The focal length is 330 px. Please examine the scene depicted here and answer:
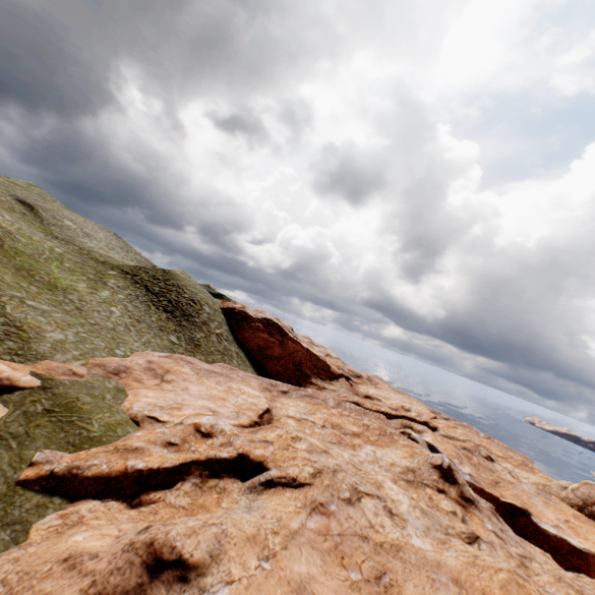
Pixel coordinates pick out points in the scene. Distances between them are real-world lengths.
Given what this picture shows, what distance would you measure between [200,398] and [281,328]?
95.0ft

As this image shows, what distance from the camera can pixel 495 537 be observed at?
26.9 meters

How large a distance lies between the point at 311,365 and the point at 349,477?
35409mm

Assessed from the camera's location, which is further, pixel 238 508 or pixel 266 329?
pixel 266 329

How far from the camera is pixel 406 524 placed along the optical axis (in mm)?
21472

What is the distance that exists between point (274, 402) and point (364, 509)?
18.2 metres

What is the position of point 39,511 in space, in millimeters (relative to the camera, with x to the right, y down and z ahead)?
(-12361, 10252, 15607)

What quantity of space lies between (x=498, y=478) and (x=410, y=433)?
17145 mm

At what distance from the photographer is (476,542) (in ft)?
76.8

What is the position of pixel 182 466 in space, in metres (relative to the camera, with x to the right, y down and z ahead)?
(-6.87, 10.13, 19.50)

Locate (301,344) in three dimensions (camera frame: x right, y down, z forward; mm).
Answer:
(709, 8373, 57424)

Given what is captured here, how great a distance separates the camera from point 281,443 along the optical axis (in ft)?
77.7

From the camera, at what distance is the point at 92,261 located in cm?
4907

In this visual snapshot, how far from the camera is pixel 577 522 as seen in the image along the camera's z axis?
38990 millimetres

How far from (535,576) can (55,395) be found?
1437 inches

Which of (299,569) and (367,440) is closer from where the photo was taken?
(299,569)

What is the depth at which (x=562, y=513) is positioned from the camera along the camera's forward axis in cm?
4017

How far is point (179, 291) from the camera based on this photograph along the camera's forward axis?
5034 centimetres

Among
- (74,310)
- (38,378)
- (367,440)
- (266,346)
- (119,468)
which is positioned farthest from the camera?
(266,346)

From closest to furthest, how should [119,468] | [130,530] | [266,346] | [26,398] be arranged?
1. [130,530]
2. [119,468]
3. [26,398]
4. [266,346]

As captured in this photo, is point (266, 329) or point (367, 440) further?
point (266, 329)

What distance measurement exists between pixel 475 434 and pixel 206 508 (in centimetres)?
7057

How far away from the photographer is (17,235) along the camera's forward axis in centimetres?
4055
